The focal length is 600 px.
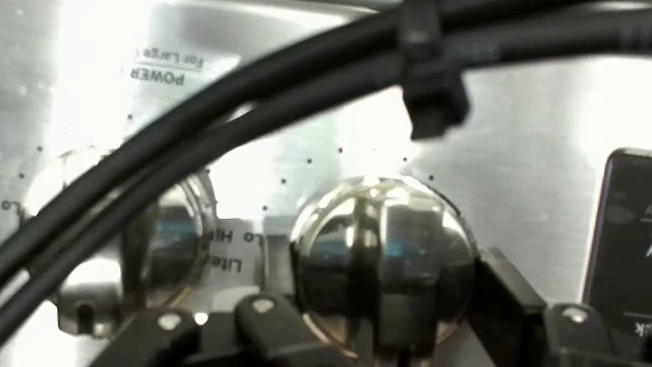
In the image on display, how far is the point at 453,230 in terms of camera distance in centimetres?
15.3

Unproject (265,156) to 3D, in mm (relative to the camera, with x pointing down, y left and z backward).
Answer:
(-8, 18, -174)

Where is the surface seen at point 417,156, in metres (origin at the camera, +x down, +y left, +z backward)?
(-0.008, -0.026, -0.177)

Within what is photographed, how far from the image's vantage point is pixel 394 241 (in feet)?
0.48

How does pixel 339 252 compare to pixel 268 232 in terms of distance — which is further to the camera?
pixel 268 232

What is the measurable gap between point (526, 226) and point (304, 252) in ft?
0.23

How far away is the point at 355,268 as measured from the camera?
15.1cm

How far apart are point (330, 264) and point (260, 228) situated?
3.1 cm

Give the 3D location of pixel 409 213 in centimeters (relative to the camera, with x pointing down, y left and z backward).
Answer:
(0.8, -2.0, -14.9)

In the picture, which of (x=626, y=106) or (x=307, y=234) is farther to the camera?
(x=626, y=106)

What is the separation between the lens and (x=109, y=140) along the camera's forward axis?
0.17m

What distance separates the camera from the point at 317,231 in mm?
155

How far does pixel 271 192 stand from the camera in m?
0.17

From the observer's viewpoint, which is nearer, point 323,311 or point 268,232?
point 323,311

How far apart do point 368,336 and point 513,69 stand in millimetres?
86

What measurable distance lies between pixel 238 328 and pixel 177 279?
0.04 m

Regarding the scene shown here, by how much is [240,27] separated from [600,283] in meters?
0.13

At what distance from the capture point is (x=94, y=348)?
6.81 inches

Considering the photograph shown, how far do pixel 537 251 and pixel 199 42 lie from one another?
115 millimetres

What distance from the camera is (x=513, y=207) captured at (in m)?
0.18

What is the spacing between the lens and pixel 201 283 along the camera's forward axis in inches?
6.86
